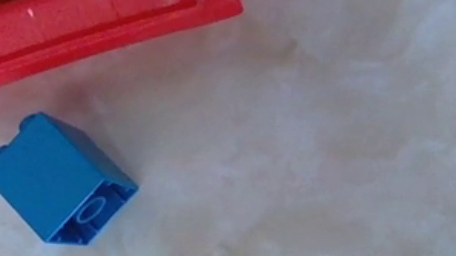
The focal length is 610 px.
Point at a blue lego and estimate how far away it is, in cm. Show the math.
Position in the image: (57, 180)
Edges: (16, 138), (104, 226)
Size in pixels = sqrt((104 - 16)**2 + (226 - 138)**2) = 124 px
True size ~ 4.8 cm
Depth = focal length * true size / size in pixels = 610 * 4.8 / 124 = 23.6 cm
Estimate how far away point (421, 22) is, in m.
0.244
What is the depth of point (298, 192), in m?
0.236
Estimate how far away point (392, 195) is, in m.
0.230
